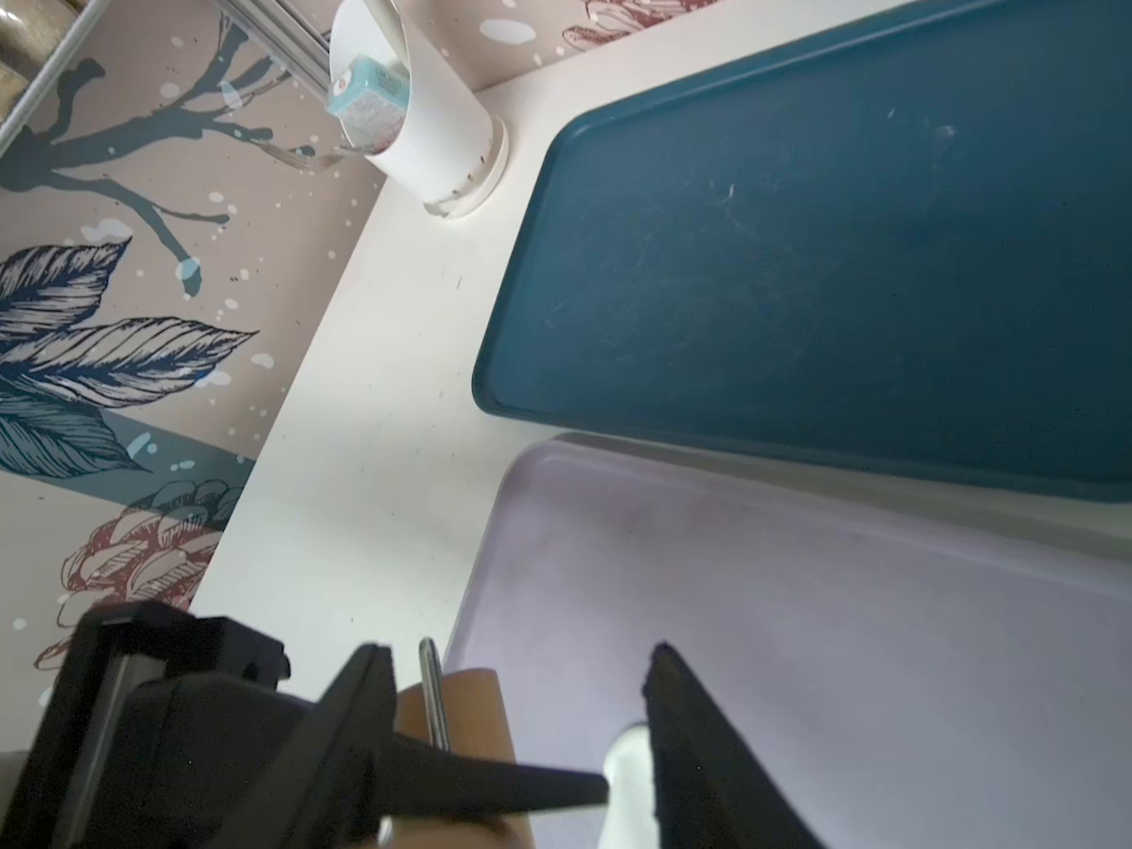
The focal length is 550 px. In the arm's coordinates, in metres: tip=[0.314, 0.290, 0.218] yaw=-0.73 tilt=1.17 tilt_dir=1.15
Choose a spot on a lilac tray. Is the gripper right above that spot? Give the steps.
Lilac tray: pixel (976, 691)
Going straight down, the gripper lands at: (804, 730)
Gap right in the picture ≈ 0.064 m
Gap up in the picture ≈ 0.010 m
Picture right, in the arm's axes = (cos(yaw), sin(yaw)) = (cos(-0.73), sin(-0.73)) = (0.745, -0.667)
Picture up, in the arm's axes = (-sin(yaw), cos(yaw)) = (0.667, 0.745)
Move = gap right × picture right + gap up × picture up = 0.064 × (0.745, -0.667) + 0.010 × (0.667, 0.745) = (0.054, -0.035) m
New position = tip + move = (0.314, 0.290) + (0.054, -0.035) = (0.368, 0.255) m
Length of the move = √(0.054² + (-0.035)²) = 0.064 m
Lined up (within 0.02 m)? 0.064 ≥ 0.02, so no
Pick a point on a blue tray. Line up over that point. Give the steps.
Blue tray: pixel (878, 251)
Going straight down, the gripper lands at: (804, 730)
Gap right in the picture ≈ 0.095 m
Gap up in the picture ≈ 0.197 m
Picture right, in the arm's axes = (cos(yaw), sin(yaw)) = (cos(-0.73), sin(-0.73)) = (0.745, -0.667)
Picture up, in the arm's axes = (-sin(yaw), cos(yaw)) = (0.667, 0.745)
Move = gap right × picture right + gap up × picture up = 0.095 × (0.745, -0.667) + 0.197 × (0.667, 0.745) = (0.202, 0.083) m
New position = tip + move = (0.314, 0.290) + (0.202, 0.083) = (0.516, 0.373) m
Length of the move = √(0.202² + 0.083²) = 0.218 m
Already lined up (within 0.02 m)? 0.218 ≥ 0.02, so no
